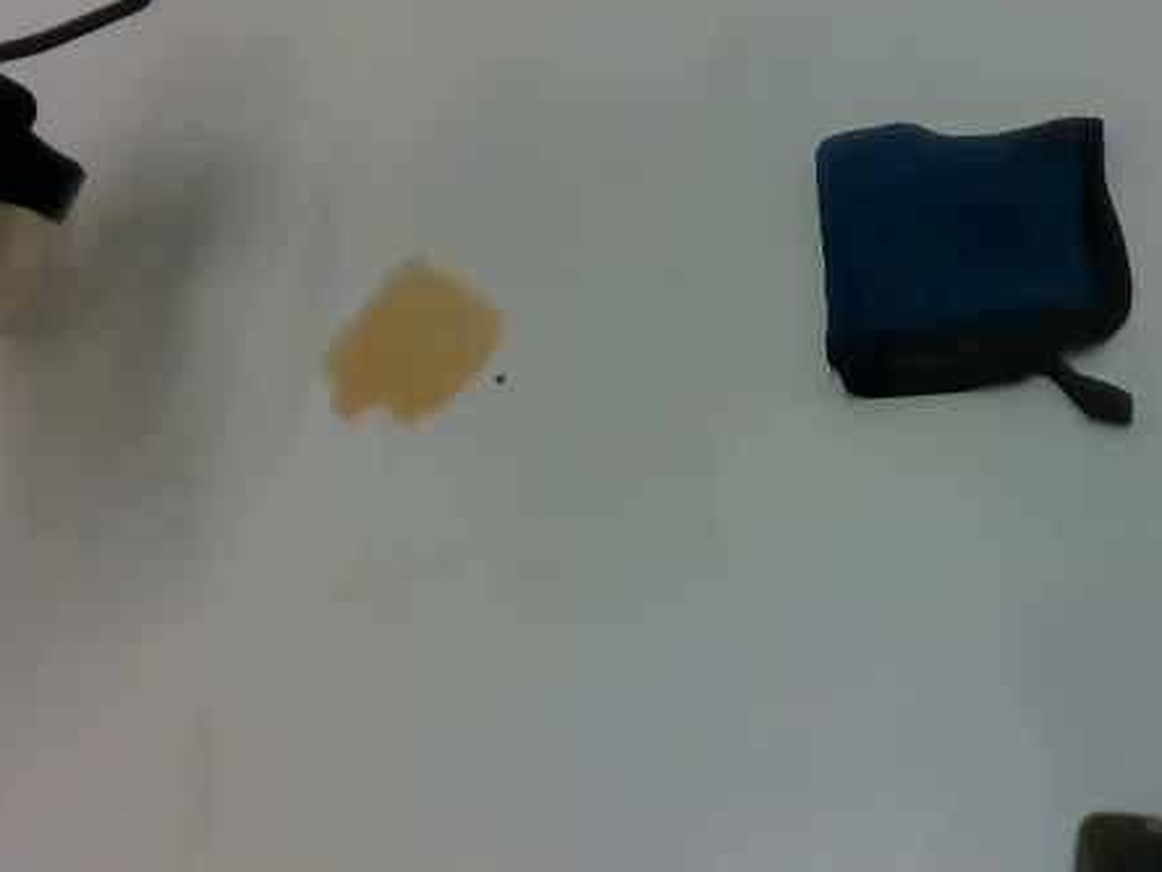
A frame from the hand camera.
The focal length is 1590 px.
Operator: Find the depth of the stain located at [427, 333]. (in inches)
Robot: 23.8 inches
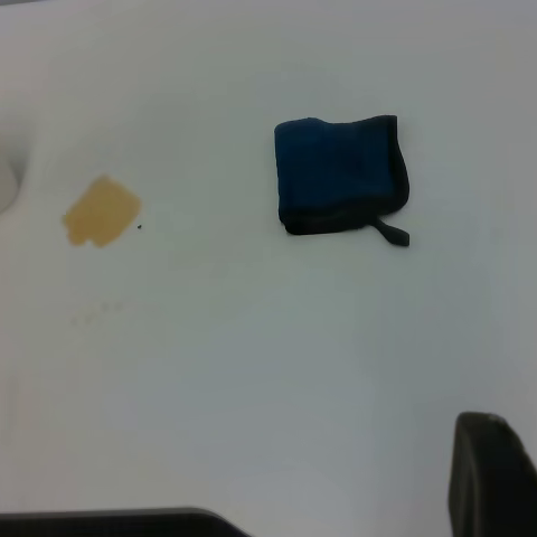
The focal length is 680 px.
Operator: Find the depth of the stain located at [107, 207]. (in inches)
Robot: 23.9 inches
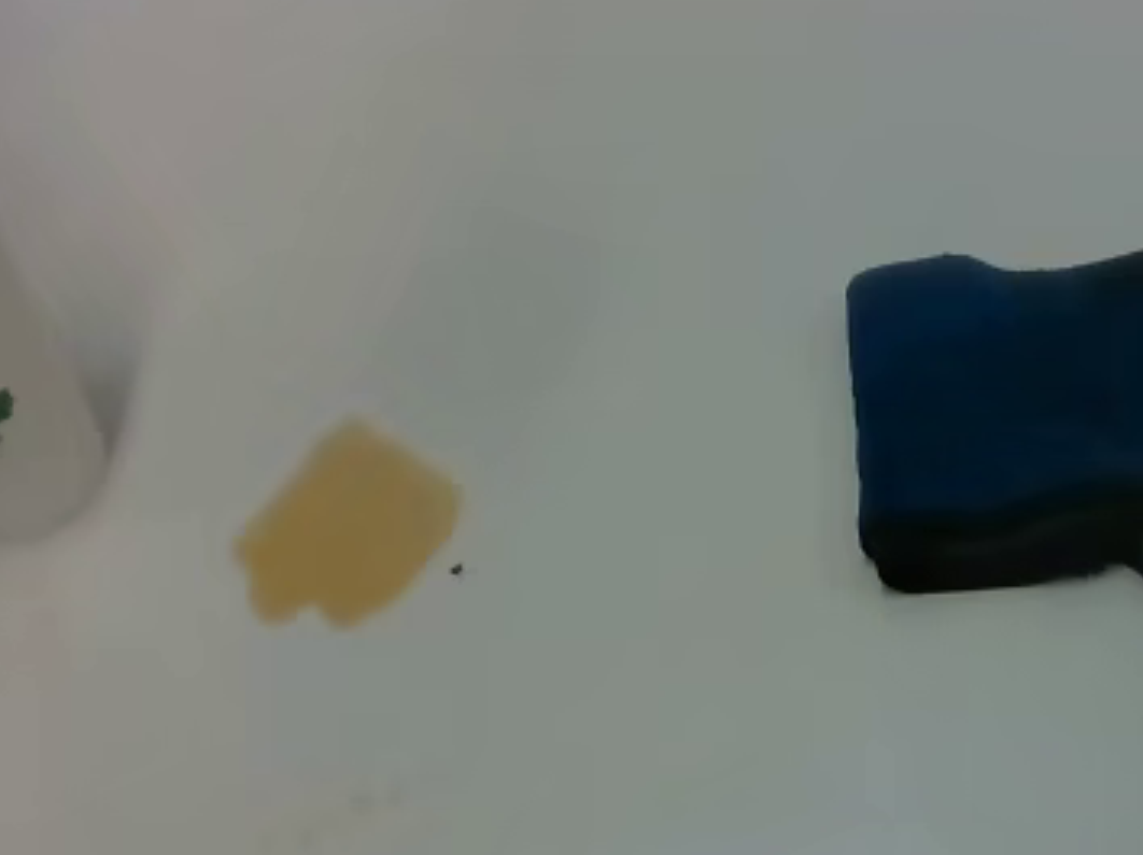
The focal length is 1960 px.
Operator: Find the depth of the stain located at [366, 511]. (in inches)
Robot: 23.9 inches
